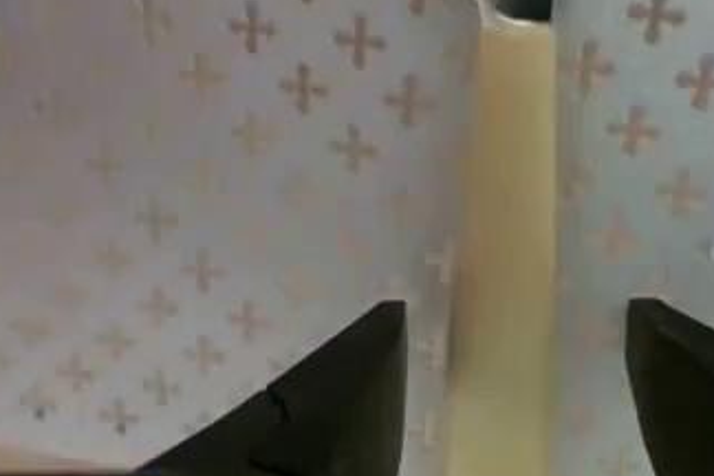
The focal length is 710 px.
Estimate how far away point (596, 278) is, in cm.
10.7
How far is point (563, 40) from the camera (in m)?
0.095
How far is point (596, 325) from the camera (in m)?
0.111
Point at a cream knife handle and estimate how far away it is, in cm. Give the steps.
Pixel: (503, 355)
Opposite edges: (456, 310), (551, 313)
Span in pixels = √((551 − 456)² + (313 − 310)²) = 95 px
Physical span ≈ 1.4 cm
Distance = focal length × physical span / span in pixels = 710 × 1.4 / 95 = 10.5 cm
